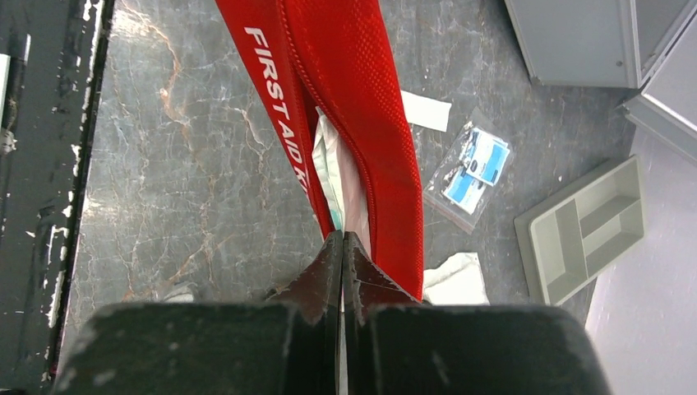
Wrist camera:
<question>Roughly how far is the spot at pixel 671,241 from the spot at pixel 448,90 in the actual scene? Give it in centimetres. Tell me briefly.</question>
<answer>Best guess: 43 centimeters.</answer>
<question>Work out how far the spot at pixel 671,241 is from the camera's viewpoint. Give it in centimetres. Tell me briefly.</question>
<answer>Looks like 53 centimeters.</answer>
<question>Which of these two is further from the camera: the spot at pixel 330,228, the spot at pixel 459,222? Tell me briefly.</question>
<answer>The spot at pixel 459,222 sits farther back.</answer>
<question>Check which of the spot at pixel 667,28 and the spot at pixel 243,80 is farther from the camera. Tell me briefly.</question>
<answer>I think the spot at pixel 667,28.</answer>
